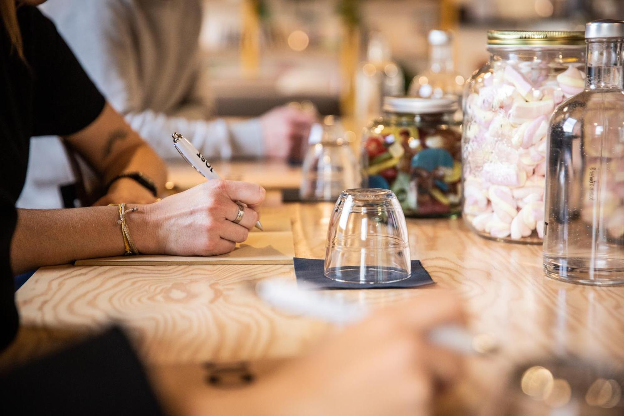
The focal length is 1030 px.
The true length of the gold jar lid at (534, 38), not its pixel size, is 4.1 inches.
The distance from the gold jar lid at (534, 38) to the black napkin at (323, 282) is 14.3 inches.
Looking through the camera, the black napkin at (323, 282) is about 39.8 inches away.
